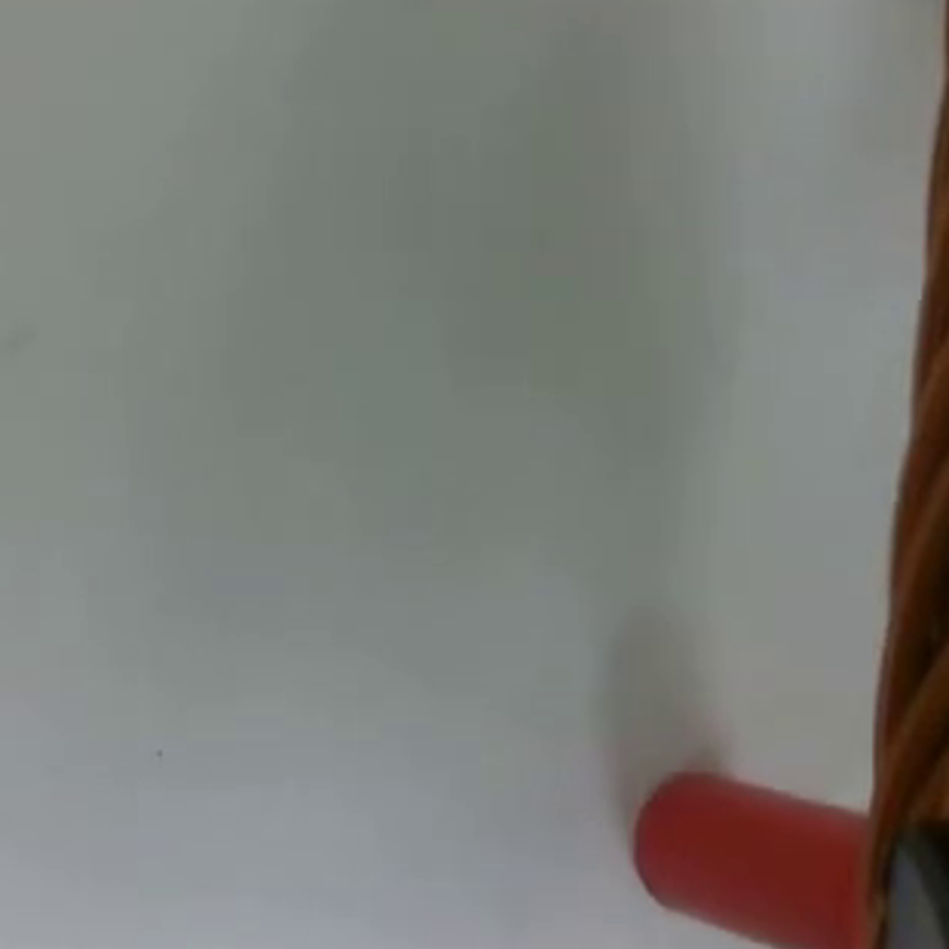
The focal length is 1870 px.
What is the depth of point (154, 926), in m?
0.336
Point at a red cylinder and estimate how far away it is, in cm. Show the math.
Location: (766, 864)
Endpoints: (736, 933), (774, 794)
Size in the image = sqrt((774 - 736)^2 + (933 - 794)^2) = 144 px
Physical size: about 2.7 cm
Depth = focal length * physical size / size in the image = 1870 * 2.7 / 144 = 35.1 cm
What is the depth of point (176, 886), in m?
0.338
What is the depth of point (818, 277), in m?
0.403
